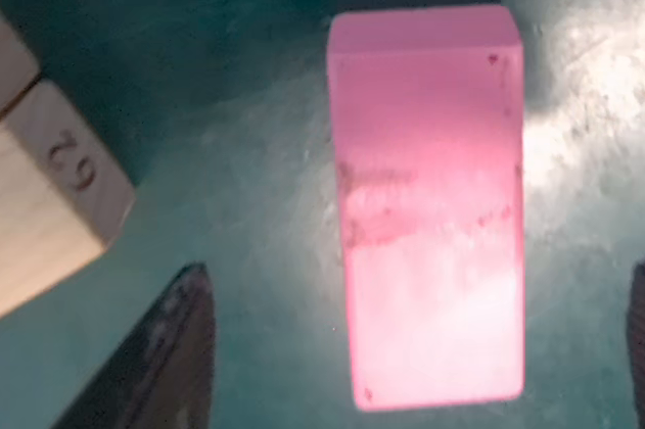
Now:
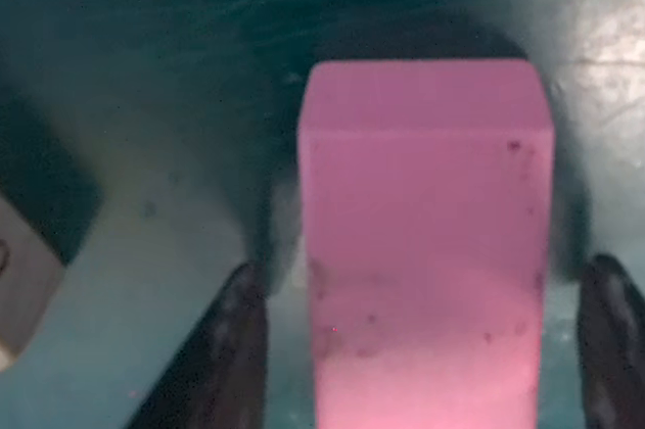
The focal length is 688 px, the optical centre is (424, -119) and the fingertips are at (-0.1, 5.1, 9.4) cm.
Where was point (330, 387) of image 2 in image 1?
[357, 273]
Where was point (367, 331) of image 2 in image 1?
[384, 222]
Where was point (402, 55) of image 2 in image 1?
[408, 4]
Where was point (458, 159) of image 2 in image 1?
[452, 73]
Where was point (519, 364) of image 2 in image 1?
[506, 243]
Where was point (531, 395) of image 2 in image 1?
[517, 271]
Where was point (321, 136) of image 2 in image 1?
[344, 57]
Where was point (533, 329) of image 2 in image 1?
[515, 213]
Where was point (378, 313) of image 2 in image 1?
[393, 206]
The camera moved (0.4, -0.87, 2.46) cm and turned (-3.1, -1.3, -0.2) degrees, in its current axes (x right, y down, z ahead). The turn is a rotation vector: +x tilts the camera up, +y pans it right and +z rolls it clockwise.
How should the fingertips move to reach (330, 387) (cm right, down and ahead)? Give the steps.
In image 1: (357, 273)
Lens distortion: small
Corrected for the turn = (357, 273) rotated by (3.1, 1.3, 0.2) degrees = (373, 224)
Disparity in y = 224 - 387 = -163 px
Pixels from centre = 224 - (-119) = 343 px
Depth = (focal length * move down - pixels from centre * move ahead) / disparity = (688 * (-0.87) - 343 * 2.46) / (-163) = (-598.56 - 843.78) / (-163) = -1442.34 / (-163) = 8.8 cm
Right of the camera: about -1.2 cm
Down from the camera: about 6.0 cm
Offset = (right, down, depth) - fingertips = (-1.2, 6.0, 8.8) - (-0.1, 5.1, 9.4) = (-1.1, 0.9, -0.6) cm
Between the fingers? yes
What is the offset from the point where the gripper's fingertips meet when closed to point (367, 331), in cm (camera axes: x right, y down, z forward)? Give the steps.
In image 1: (384, 222)
Lens distortion: small
Corrected for the turn = (384, 222) rotated by (3.1, 1.3, 0.2) degrees = (399, 176)
Disparity in y = 176 - 331 = -155 px
Pixels from centre = 176 - (-119) = 295 px
Depth = (focal length * move down - pixels from centre * move ahead) / disparity = (688 * (-0.87) - 295 * 2.46) / (-155) = (-598.56 - 725.7) / (-155) = -1324.26 / (-155) = 8.5 cm
Right of the camera: about -0.7 cm
Down from the camera: about 5.2 cm
Offset = (right, down, depth) - fingertips = (-0.7, 5.2, 8.5) - (-0.1, 5.1, 9.4) = (-0.6, 0.1, -0.9) cm
Between the fingers? yes
